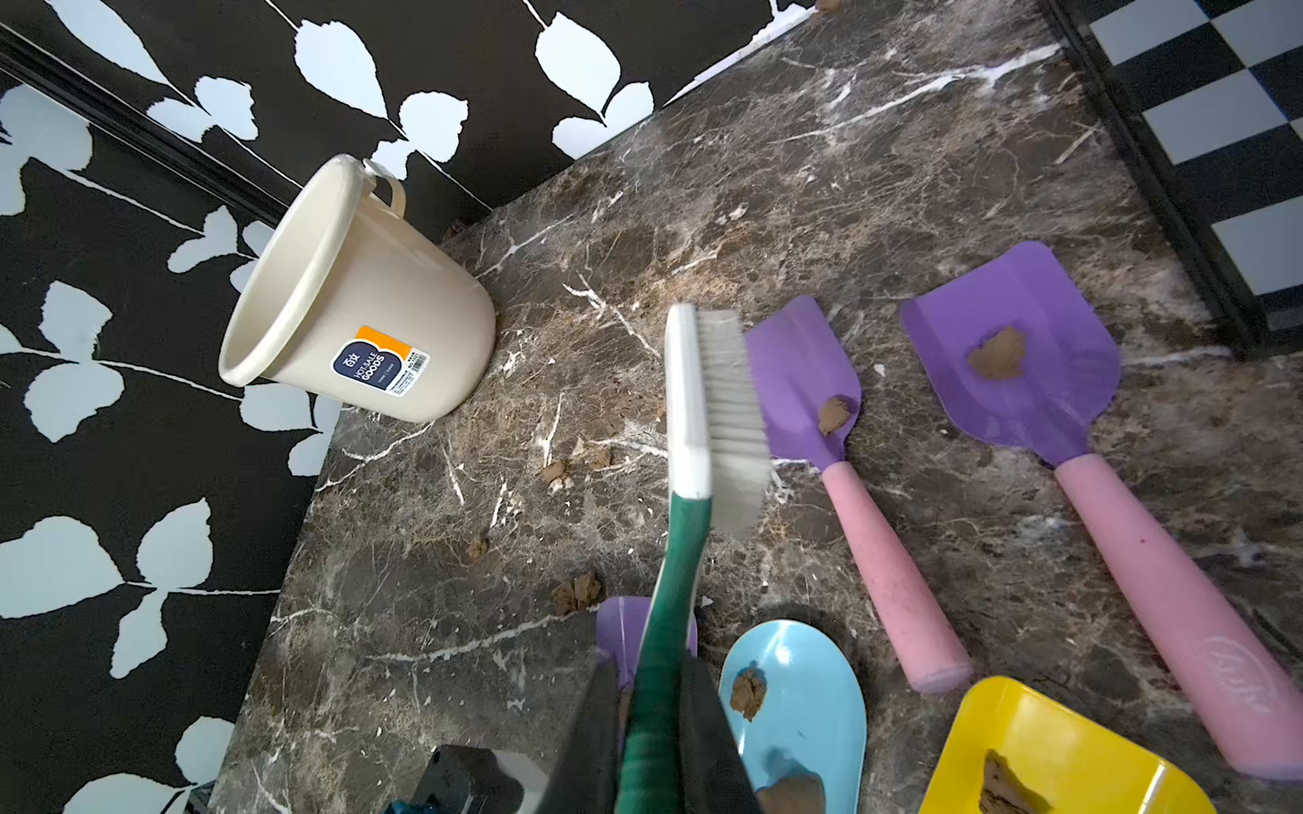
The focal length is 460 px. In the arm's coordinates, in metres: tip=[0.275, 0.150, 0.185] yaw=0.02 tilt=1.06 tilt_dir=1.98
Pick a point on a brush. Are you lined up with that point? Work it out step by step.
Brush: pixel (712, 410)
Spot straight below the gripper: (647, 678)
Gap right in the image ≈ 0.010 m
Gap up in the image ≈ 0.064 m
Image right, in the arm's axes = (cos(yaw), sin(yaw)) = (cos(0.02), sin(0.02)) = (1.000, 0.020)
Image up, in the arm's axes = (-sin(yaw), cos(yaw)) = (-0.020, 1.000)
Move = gap right · image right + gap up · image up = 0.010 · (1.000, 0.020) + 0.064 · (-0.020, 1.000) = (0.009, 0.064) m
Target = tip + move = (0.275, 0.150) + (0.009, 0.064) = (0.284, 0.214) m
Length of the move = √(0.009² + 0.064²) = 0.065 m
Lined up (within 0.02 m)? 0.065 ≥ 0.02, so no
